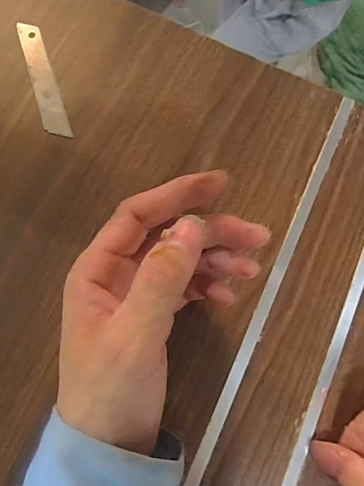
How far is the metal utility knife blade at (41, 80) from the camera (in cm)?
29.3
